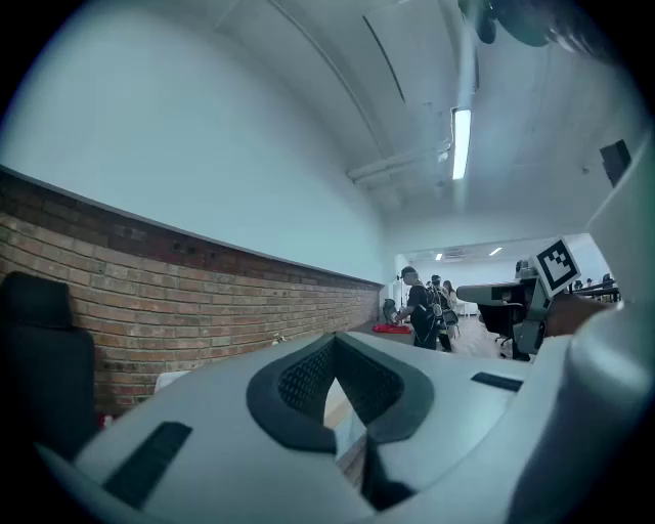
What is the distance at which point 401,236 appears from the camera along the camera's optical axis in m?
3.070

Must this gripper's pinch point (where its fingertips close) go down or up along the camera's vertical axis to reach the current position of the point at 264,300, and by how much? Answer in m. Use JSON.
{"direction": "down", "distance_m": 0.216}

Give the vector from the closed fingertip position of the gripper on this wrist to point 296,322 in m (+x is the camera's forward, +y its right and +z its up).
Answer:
(1.072, -0.275, -0.453)

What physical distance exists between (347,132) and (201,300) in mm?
2257

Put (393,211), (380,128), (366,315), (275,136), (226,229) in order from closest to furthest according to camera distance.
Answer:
(226,229) → (275,136) → (380,128) → (366,315) → (393,211)

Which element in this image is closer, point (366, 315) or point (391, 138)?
point (391, 138)

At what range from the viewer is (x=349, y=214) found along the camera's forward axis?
1855 mm

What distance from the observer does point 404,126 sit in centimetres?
152.7

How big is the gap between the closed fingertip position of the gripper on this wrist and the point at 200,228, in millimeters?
759

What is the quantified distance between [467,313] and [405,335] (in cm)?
437.1

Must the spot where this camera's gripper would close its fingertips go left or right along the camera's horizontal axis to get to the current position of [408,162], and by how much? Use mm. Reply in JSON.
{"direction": "right", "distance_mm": 962}

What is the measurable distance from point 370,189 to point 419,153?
1.253 m

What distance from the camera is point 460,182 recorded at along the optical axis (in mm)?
2283

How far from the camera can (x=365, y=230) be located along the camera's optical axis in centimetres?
227.8

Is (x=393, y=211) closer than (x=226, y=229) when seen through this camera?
No

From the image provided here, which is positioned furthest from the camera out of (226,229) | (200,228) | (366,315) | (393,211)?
(393,211)

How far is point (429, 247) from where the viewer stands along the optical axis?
274.9 cm

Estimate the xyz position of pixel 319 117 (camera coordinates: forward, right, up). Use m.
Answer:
(1.442, -0.114, 1.693)

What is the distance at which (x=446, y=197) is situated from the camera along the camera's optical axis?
2.647 m

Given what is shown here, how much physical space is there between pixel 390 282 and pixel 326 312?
206.4 centimetres

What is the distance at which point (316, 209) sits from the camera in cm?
130.6

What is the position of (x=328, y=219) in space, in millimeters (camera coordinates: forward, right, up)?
(1438, -14, 387)

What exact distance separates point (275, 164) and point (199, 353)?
4.063 feet

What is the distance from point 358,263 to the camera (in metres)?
1.957

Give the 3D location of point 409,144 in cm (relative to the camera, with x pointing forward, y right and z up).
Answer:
(179.6, 116.9, 168.3)

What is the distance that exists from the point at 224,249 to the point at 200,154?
519 millimetres
